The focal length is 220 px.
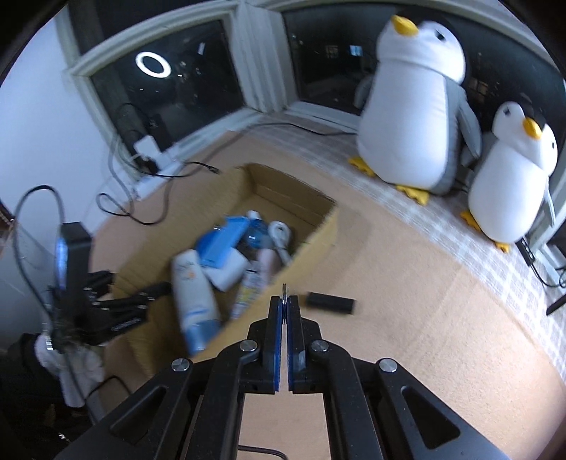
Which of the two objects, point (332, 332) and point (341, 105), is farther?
point (341, 105)

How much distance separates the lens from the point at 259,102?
529mm

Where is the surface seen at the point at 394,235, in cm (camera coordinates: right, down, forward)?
(14.6, -1.5, 26.3)

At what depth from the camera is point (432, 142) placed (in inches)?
8.50

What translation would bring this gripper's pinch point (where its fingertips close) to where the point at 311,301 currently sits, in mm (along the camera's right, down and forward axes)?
(27, 20, 91)

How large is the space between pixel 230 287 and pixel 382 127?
300mm

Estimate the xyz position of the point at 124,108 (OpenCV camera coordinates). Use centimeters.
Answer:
(-37.1, -32.0, 33.0)

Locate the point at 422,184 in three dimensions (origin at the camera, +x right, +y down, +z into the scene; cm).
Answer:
(20.7, -9.2, 27.1)

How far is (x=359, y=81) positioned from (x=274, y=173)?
32.4 cm

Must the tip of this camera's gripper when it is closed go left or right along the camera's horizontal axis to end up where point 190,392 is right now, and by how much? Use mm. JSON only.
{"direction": "left", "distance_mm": 33}

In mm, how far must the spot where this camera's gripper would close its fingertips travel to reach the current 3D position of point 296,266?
76

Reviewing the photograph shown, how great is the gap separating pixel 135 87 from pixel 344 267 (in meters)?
0.583

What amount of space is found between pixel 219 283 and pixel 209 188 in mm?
133

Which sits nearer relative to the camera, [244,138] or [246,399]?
[246,399]

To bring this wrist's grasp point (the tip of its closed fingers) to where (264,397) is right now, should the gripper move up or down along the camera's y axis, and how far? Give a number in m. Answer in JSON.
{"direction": "down", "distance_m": 0.116}

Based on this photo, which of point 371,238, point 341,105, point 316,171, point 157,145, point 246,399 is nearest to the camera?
point 246,399

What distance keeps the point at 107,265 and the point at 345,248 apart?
428 mm

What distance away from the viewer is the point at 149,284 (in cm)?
27.0

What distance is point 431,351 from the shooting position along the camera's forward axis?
0.569 feet

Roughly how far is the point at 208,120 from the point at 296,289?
0.534 meters

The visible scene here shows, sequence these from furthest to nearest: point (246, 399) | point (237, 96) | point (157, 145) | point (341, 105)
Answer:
1. point (237, 96)
2. point (341, 105)
3. point (157, 145)
4. point (246, 399)

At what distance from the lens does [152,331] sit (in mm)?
222

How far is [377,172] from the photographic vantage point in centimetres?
31.3

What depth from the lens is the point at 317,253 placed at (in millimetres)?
234

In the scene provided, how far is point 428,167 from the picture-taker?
0.794ft

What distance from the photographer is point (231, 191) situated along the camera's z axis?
12.29 inches

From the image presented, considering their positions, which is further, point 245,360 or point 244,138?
point 244,138
